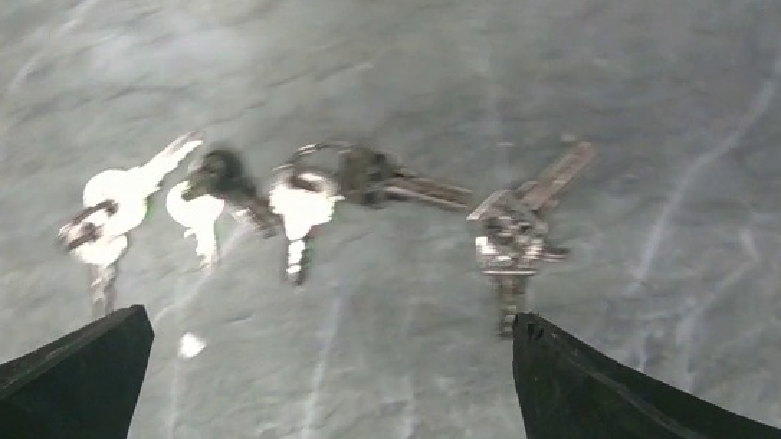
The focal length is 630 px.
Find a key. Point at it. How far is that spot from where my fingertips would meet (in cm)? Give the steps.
Where the fingertips would meet: pixel (325, 322), depth ≈ 14.9 cm
Key: pixel (196, 213), depth ≈ 20.4 cm
Ahead = object depth − fingertip depth = 20.4 − 14.9 = 5.5 cm
Right of the fingertips ≈ -4.4 cm
Down from the fingertips ≈ -2.8 cm
Straight-line distance = √(ahead² + right² + down²) = √(5.5² + (-4.4)² + (-2.8)²) = 7.6 cm
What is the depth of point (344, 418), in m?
0.230
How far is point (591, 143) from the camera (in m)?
0.181
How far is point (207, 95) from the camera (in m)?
0.188
